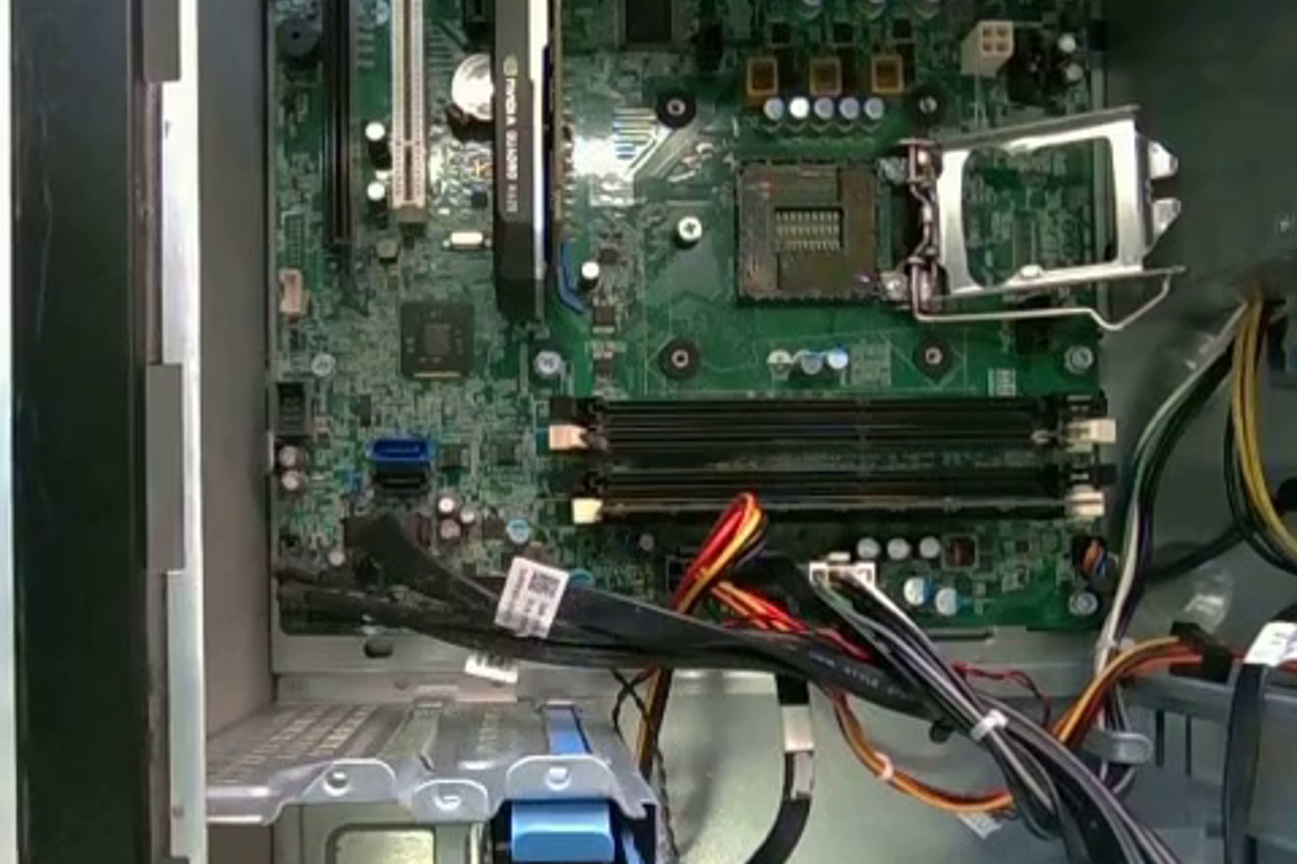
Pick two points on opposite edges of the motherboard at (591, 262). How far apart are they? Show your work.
True span ≈ 23.8 cm
Opposite edges: (277, 262), (1103, 262)
Span in pixels = 1103 − 277 = 826 px
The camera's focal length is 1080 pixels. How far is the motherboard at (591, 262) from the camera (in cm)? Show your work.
Distance = focal length × true span / span in pixels = 1080 × 23.8 / 826 = 31.1 cm
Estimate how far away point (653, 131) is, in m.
0.32
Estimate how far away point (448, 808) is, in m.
0.17
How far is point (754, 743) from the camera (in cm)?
33.3
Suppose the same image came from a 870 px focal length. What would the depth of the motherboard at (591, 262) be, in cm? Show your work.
Distance = focal length × true span / span in pixels = 870 × 23.8 / 826 = 25.1 cm
